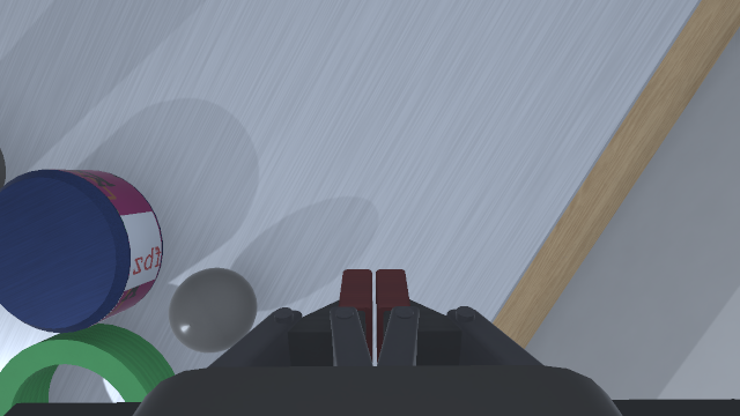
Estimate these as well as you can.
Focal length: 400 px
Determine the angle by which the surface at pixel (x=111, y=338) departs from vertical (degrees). 0
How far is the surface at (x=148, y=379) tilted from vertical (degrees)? 0
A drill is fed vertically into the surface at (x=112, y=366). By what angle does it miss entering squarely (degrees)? 0
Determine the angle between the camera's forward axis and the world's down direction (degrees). 8
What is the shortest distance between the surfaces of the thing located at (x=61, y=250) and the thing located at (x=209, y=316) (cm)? 2.3
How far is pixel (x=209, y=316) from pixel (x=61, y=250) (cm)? 8.5
